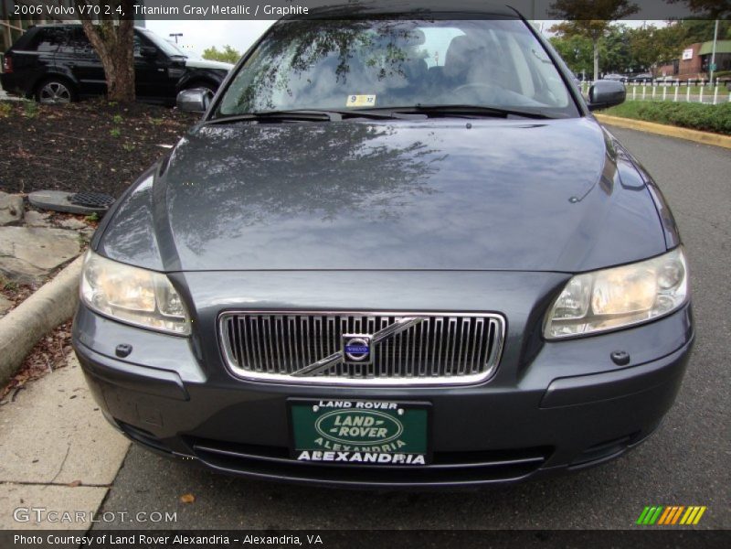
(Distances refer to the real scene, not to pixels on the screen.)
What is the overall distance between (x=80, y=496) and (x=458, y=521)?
3.96ft

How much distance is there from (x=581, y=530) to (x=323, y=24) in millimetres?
2627

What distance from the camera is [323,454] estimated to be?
1.68 metres

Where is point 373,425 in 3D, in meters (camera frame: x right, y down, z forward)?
(0.02, 0.38, 1.63)

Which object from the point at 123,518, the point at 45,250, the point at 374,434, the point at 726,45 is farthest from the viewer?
the point at 726,45

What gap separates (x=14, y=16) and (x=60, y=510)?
19645 mm

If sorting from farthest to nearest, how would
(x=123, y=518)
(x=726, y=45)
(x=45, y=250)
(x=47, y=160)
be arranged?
(x=726, y=45) → (x=47, y=160) → (x=45, y=250) → (x=123, y=518)

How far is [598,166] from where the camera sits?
2.17 meters

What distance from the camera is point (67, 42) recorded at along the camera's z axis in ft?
35.7

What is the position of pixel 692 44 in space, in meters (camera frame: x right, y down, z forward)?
(31.26, -21.99, 61.38)

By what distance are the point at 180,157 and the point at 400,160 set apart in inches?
33.8

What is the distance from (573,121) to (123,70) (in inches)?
319

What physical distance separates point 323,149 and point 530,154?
2.41 ft

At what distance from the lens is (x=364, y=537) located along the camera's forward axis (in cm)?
189

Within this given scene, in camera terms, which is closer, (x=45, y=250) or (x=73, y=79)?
(x=45, y=250)

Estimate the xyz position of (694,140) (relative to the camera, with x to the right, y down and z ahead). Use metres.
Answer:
(5.33, -2.16, 10.37)

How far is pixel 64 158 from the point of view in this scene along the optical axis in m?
5.42

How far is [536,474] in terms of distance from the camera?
5.65 ft

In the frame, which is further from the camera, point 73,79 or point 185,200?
point 73,79

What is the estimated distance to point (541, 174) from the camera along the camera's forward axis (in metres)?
2.09

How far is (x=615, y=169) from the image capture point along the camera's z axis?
219 centimetres

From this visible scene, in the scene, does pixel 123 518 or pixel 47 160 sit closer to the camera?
pixel 123 518

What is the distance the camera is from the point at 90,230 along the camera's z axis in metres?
4.20
